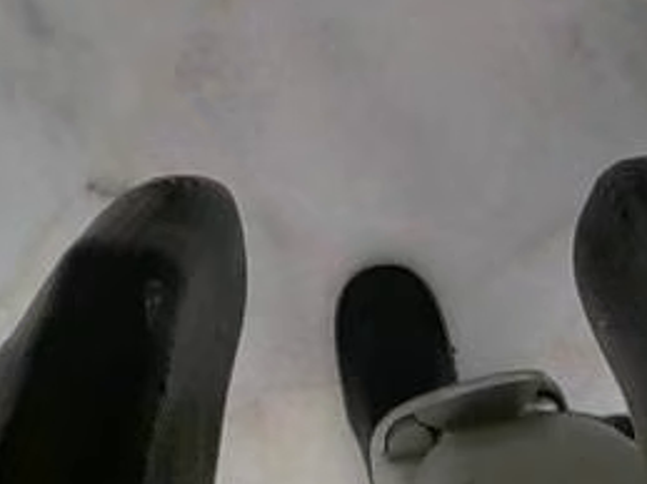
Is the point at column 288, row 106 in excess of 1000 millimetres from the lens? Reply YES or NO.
NO
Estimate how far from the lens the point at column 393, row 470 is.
367 millimetres
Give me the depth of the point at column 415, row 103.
670 millimetres
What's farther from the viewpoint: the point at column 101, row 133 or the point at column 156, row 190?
the point at column 101, row 133
